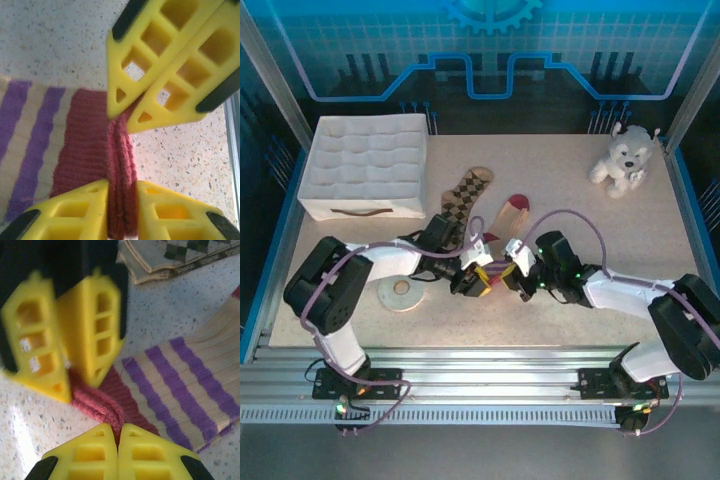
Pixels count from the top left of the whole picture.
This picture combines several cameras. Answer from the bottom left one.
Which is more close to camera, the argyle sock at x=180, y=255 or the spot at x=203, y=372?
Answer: the spot at x=203, y=372
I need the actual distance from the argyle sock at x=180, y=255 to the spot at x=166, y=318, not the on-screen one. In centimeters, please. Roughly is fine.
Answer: about 8 centimeters
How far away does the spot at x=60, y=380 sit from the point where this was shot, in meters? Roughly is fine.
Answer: about 0.09 meters
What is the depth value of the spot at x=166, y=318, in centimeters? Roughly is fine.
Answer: about 18 centimeters
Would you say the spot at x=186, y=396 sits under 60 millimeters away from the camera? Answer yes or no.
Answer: no
